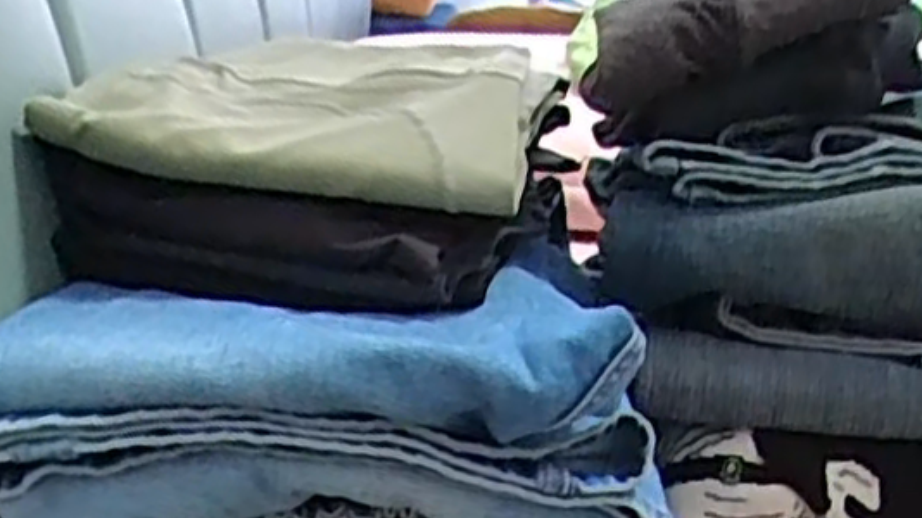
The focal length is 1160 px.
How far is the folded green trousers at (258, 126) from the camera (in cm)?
57.1
